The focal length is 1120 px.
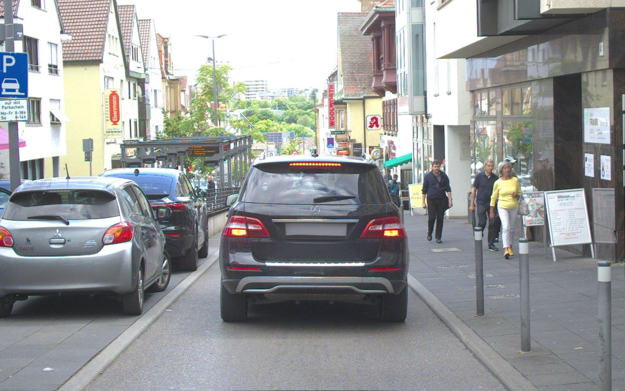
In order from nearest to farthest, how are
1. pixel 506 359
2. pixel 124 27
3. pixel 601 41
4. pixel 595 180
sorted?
1. pixel 506 359
2. pixel 601 41
3. pixel 595 180
4. pixel 124 27

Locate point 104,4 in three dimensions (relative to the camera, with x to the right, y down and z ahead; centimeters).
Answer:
(-1301, -1172, 7046)

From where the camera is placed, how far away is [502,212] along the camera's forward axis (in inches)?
749

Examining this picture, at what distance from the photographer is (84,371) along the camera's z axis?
8580 millimetres

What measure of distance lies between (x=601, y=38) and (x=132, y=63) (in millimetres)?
61314

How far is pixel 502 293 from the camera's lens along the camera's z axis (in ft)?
46.5

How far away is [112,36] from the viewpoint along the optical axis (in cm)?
6803

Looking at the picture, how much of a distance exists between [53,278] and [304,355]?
330 centimetres

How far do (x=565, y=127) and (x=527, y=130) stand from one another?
208 inches

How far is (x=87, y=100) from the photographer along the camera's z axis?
67.0 metres

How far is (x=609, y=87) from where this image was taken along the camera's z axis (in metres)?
16.8

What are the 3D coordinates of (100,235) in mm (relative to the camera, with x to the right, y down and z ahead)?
(-2167, 446, 11511)

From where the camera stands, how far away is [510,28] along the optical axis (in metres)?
20.0

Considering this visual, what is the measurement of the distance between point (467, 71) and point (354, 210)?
22.2 m

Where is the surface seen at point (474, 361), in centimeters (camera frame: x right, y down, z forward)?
(136, 141, 928)

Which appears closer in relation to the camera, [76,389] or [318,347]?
[76,389]

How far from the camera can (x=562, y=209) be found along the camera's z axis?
1750 centimetres

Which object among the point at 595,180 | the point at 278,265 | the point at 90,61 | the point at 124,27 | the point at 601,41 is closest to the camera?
the point at 278,265

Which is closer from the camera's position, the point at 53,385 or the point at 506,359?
the point at 53,385

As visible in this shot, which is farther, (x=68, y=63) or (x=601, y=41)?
(x=68, y=63)

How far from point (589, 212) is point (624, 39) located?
2.94m

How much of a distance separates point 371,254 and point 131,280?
8.50ft

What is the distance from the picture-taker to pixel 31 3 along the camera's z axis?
4794cm
